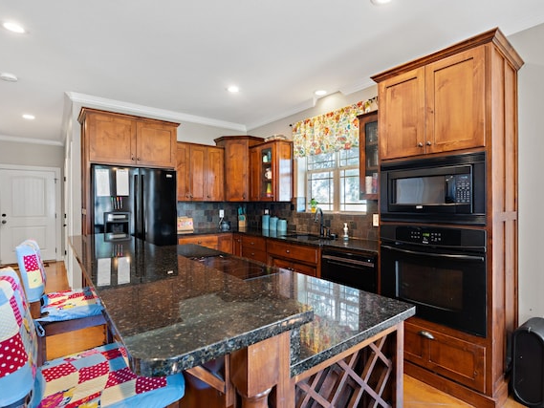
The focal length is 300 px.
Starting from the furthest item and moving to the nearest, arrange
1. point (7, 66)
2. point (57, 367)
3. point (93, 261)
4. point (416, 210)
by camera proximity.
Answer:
point (7, 66) → point (416, 210) → point (93, 261) → point (57, 367)

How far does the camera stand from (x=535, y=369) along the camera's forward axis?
1.85 m

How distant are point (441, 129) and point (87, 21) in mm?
2733

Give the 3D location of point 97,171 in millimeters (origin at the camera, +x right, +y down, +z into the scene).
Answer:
(-2009, -374, 3582)

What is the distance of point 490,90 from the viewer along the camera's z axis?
1849 millimetres

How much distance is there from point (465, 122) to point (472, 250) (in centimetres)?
85

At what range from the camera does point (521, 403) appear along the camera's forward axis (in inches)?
76.2

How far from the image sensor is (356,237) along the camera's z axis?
3474 millimetres

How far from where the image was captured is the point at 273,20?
90.3 inches

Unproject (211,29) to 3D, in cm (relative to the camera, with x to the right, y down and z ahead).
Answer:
(-47, -139, 243)

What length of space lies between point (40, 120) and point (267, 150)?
12.6ft

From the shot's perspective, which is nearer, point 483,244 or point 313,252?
point 483,244

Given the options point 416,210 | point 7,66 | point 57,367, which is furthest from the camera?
point 7,66

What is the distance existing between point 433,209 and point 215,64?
2.42m

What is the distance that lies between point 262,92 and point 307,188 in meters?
1.45

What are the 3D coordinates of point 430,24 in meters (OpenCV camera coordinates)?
(1.23, -1.39, 2.30)

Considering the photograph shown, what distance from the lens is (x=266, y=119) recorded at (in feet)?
16.2

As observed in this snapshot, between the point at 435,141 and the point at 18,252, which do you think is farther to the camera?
the point at 435,141

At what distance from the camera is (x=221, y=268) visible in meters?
1.73

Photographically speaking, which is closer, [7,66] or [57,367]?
[57,367]

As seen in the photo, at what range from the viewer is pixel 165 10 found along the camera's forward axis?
2213 millimetres

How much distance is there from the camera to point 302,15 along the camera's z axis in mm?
2221

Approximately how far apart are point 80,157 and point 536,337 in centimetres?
473
